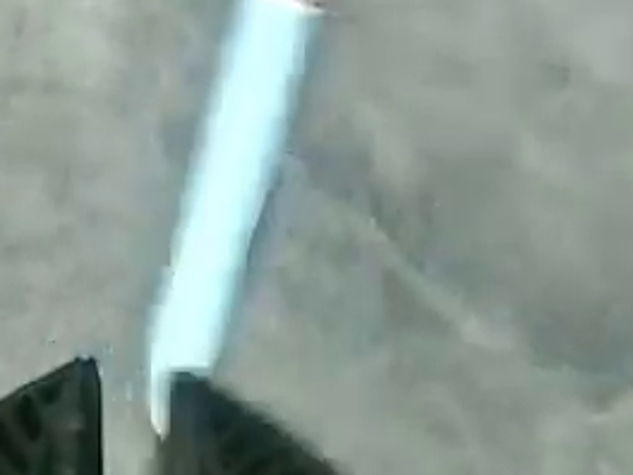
camera-to-blue pen @ (281, 10) distance: 155 millimetres
spatial distance the spot at pixel (547, 135) to the blue pen @ (281, 10): 49 millimetres
camera range to the spot at pixel (368, 389): 180 millimetres
the spot at pixel (29, 53) camera range: 160 millimetres
